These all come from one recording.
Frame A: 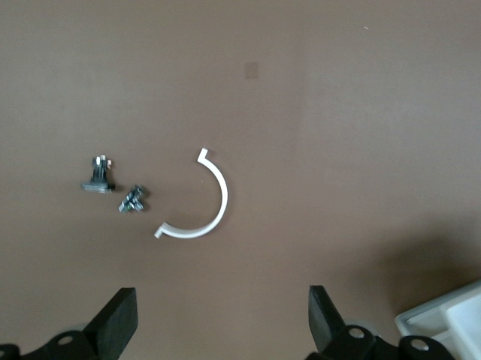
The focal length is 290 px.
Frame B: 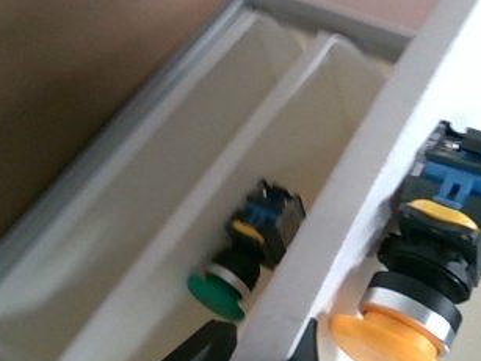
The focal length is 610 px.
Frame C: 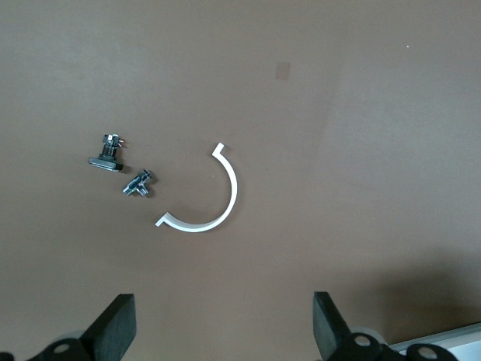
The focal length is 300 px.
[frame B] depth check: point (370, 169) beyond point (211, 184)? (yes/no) no
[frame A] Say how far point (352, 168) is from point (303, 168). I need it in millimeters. 92 mm
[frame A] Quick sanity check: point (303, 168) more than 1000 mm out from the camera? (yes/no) no
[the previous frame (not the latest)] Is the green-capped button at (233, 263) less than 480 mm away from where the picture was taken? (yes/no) yes
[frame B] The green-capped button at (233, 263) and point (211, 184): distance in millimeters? 51 mm
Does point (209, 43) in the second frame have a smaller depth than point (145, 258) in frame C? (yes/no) yes
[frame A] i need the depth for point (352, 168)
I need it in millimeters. 550 mm
